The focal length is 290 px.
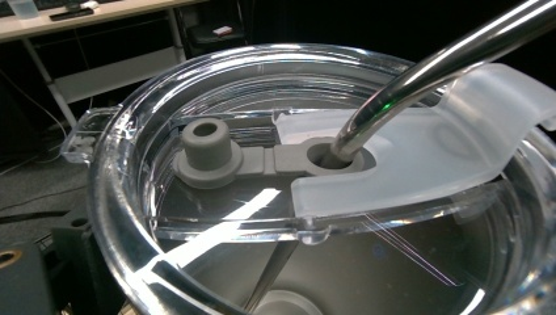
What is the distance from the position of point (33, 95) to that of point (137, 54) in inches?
23.83

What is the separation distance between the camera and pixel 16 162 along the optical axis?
5.277 ft

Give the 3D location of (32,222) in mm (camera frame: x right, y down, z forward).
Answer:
(-1111, 292, 1275)

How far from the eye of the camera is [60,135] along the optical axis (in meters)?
1.787

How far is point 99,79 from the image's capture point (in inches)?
66.15

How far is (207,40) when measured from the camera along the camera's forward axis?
1.960m

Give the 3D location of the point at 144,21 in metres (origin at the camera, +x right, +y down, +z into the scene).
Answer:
(-0.831, -0.849, 1.763)

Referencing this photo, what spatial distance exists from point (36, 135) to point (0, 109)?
6.87 inches

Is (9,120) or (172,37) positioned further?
(172,37)

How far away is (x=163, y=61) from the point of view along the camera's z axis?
74.31 inches

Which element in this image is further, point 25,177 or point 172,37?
point 172,37

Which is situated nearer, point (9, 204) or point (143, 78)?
point (9, 204)

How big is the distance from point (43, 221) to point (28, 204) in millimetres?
177

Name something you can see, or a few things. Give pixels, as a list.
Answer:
- clear lid (131, 217)

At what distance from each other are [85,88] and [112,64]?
0.204 metres

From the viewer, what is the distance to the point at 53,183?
4.828 ft

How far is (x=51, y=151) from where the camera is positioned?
5.506 ft

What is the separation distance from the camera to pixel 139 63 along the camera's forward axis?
1.797 metres
